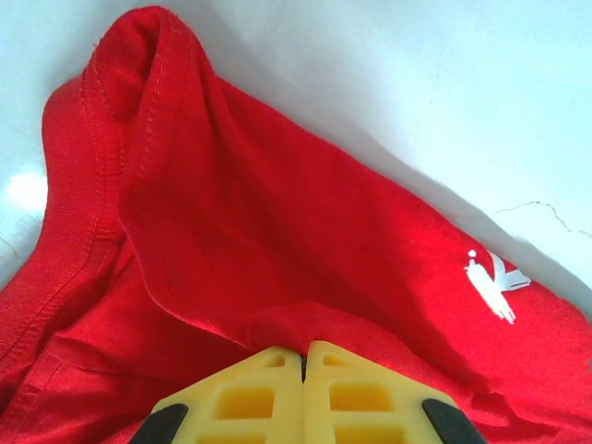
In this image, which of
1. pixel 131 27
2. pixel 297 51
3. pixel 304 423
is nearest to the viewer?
pixel 304 423

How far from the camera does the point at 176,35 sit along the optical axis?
0.109m

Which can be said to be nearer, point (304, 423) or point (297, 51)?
point (304, 423)

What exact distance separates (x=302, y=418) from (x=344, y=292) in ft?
0.356

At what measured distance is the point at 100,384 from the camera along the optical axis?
0.570 feet

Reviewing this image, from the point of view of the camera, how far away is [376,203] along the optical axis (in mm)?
159

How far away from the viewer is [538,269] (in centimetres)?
22.5

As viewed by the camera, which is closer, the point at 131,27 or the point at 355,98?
the point at 131,27

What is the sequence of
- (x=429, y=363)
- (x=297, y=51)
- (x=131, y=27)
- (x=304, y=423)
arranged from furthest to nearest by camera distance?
(x=429, y=363)
(x=297, y=51)
(x=131, y=27)
(x=304, y=423)

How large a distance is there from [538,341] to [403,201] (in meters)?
0.153

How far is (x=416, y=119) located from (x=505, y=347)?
0.160 metres

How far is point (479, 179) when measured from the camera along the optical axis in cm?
18.0

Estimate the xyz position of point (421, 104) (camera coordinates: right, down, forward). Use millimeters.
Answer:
(51, -48, 154)

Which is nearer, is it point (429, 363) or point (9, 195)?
point (9, 195)

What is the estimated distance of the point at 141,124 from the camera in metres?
0.114

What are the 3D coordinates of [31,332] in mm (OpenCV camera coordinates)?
(-109, 46, 155)

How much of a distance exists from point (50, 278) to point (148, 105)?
8.6 centimetres

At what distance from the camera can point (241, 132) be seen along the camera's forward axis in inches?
5.27

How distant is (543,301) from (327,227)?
14.6cm

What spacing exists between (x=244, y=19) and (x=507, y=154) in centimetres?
13.2

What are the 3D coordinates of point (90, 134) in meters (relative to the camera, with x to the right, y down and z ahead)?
(-0.067, -0.028, 0.122)

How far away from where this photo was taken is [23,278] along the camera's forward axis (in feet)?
0.489

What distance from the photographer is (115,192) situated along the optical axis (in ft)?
0.440
